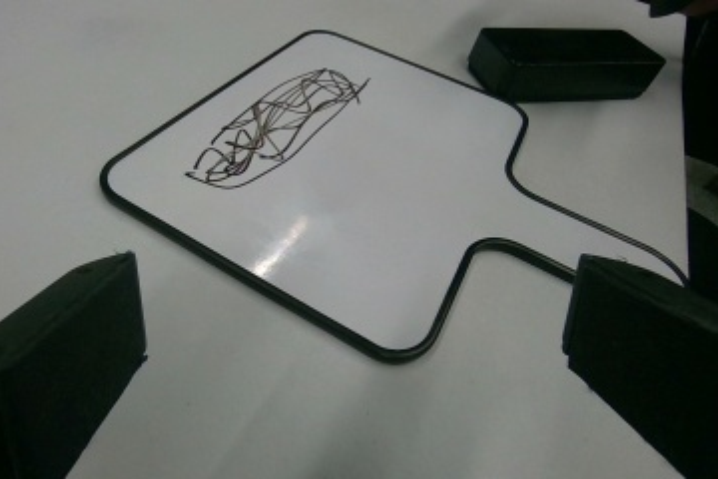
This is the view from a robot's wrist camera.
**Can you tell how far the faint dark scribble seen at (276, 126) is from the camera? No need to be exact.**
9 inches

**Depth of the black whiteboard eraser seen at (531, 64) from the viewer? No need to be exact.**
10 inches

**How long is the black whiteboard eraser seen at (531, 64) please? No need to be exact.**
5 inches

